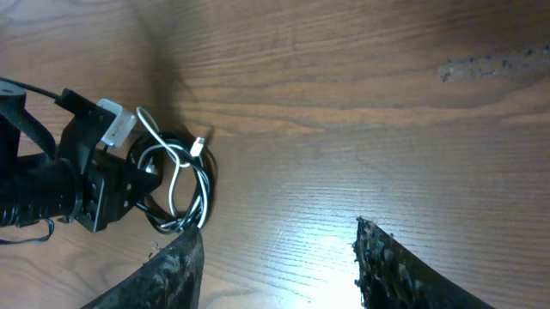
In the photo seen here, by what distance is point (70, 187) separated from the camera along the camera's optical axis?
27.5 centimetres

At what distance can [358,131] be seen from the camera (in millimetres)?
259

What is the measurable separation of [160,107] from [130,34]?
0.396 feet

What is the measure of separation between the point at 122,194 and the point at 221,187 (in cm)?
11.0

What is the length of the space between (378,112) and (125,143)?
0.347 metres

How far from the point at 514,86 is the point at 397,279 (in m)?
0.216

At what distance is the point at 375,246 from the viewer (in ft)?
0.296

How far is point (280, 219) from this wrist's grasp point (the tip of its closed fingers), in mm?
208

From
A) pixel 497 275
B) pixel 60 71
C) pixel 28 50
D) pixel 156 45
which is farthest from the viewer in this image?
pixel 28 50

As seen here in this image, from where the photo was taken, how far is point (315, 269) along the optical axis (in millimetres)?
285

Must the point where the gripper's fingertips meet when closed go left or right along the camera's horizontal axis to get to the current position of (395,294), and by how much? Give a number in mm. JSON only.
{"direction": "right", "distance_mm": 36}

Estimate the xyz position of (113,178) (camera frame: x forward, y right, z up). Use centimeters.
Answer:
(29.0, -16.6, -2.7)

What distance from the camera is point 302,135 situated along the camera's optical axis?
0.932 ft

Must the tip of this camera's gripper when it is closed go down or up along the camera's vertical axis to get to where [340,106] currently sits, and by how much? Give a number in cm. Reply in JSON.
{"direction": "up", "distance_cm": 8.0}

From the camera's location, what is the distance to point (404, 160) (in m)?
0.243

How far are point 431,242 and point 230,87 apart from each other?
0.828 ft

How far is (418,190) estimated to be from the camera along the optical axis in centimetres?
23.9

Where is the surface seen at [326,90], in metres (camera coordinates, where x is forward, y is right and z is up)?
(0.271, 0.053, 0.061)

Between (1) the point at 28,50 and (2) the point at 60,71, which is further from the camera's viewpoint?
(1) the point at 28,50

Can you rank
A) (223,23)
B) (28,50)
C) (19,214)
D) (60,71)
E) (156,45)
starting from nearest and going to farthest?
(19,214) → (223,23) → (156,45) → (60,71) → (28,50)

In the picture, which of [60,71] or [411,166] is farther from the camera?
[60,71]

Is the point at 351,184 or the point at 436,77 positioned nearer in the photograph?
the point at 436,77

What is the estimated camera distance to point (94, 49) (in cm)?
42.9

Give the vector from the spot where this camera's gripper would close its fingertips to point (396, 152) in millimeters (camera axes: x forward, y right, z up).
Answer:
(151, 110, 36)

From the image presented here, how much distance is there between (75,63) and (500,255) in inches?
23.66

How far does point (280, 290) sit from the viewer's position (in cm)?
30.4

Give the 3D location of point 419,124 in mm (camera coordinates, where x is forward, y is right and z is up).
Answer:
(236, 126, 25)
